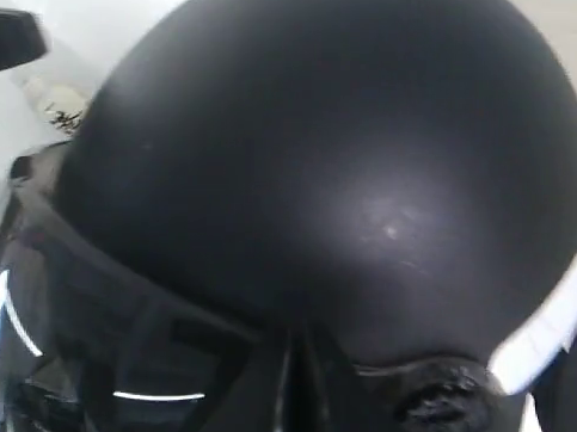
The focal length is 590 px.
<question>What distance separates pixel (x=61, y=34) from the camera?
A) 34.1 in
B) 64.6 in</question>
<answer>A</answer>
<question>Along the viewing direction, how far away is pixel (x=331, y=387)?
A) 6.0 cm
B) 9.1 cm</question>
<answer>B</answer>
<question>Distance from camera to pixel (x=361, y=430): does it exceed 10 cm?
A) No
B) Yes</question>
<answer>A</answer>
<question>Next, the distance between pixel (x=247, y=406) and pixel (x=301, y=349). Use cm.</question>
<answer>2.1 cm</answer>
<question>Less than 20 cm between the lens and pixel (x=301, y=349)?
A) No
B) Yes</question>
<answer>B</answer>
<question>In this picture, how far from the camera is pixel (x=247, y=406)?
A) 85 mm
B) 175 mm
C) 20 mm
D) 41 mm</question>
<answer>A</answer>
